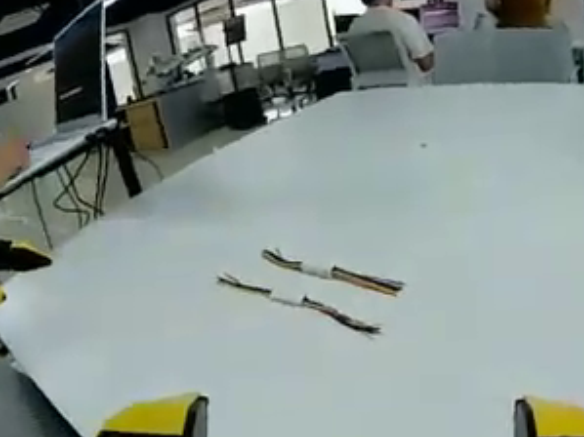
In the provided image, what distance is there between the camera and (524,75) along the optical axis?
1087mm

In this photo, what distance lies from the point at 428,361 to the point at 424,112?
0.725 m

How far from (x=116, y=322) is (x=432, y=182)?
0.403 meters

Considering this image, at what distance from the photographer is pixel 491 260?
0.321 m

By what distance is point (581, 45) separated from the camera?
2.119 metres

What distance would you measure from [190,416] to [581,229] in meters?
0.374

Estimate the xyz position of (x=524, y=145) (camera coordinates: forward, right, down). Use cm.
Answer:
(54.7, 34.8, -11.4)

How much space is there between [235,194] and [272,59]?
5.568m

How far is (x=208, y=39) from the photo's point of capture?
6.204 m

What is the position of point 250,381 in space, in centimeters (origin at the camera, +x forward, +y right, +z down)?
(27.1, -3.1, 11.2)

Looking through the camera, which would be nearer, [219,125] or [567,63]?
[567,63]

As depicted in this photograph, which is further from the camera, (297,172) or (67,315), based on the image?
(297,172)

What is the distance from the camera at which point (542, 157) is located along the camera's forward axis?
491mm

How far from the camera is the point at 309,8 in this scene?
5.719 m

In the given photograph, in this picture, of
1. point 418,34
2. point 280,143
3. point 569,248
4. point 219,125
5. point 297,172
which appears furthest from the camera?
point 219,125

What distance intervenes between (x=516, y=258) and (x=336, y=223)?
0.204 meters

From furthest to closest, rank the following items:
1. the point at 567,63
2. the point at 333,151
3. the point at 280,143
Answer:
the point at 567,63 > the point at 280,143 > the point at 333,151

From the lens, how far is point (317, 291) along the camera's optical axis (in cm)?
35.0

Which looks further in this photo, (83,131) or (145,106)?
(145,106)

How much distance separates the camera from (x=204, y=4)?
6.026 m

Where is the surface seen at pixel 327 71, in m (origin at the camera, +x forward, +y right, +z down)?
(4.583, 0.376, -1.716)

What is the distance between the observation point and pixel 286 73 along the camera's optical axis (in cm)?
545.4

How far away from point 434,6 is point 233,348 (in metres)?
3.449
